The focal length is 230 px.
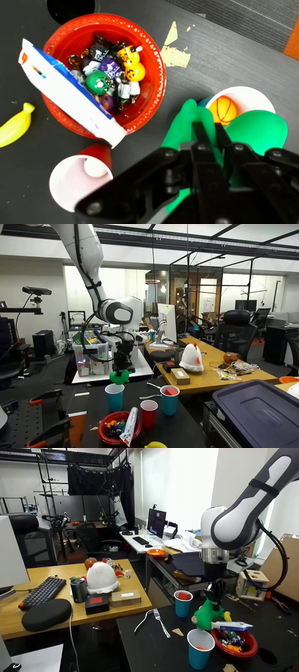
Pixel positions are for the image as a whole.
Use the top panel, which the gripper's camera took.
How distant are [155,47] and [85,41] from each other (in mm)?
105

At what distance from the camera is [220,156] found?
135 mm

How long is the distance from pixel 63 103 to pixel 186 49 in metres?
0.210

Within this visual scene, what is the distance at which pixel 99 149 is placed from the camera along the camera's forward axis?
348mm

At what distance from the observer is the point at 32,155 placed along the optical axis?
0.392 metres

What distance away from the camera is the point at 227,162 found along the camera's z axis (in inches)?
5.03

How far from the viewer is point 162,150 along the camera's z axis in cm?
12.1

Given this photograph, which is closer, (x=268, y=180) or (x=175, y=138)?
(x=268, y=180)

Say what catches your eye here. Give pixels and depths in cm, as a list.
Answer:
- orange ball [223,109]: 33.8 cm
- tube [68,93]: 30.4 cm
- red bowl [159,78]: 33.2 cm

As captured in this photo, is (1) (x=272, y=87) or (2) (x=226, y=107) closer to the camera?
(2) (x=226, y=107)

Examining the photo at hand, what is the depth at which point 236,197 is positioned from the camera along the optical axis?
8.9 cm

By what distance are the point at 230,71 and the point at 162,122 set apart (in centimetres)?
14.7

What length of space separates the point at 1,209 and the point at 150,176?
0.411 m

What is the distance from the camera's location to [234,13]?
1111 millimetres

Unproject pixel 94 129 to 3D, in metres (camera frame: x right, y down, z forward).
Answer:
(-0.072, 0.023, 0.307)

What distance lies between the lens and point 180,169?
0.119 meters

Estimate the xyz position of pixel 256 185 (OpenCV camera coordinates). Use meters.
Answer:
(0.043, 0.029, 0.089)

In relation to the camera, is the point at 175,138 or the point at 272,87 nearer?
the point at 175,138
